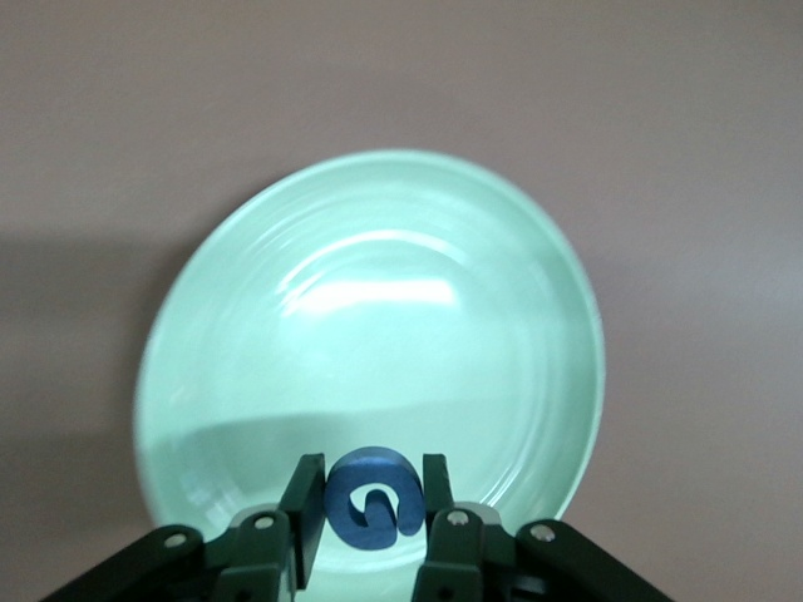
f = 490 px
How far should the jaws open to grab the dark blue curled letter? 0.028 m
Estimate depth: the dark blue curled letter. 0.139 m
